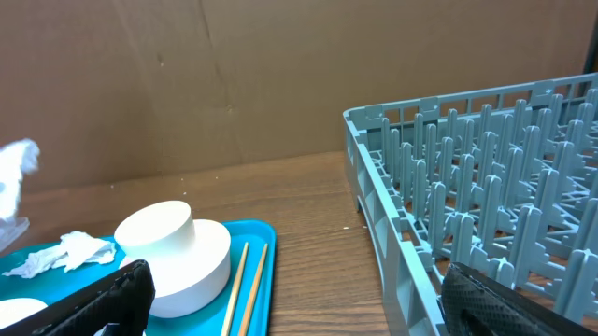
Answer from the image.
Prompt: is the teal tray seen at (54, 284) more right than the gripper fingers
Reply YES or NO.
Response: NO.

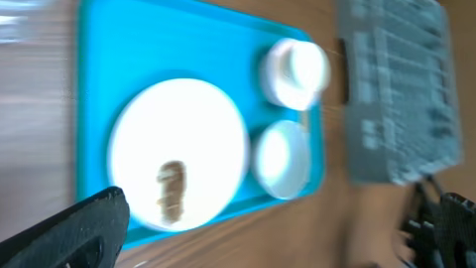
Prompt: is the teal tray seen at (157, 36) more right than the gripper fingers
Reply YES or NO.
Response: NO.

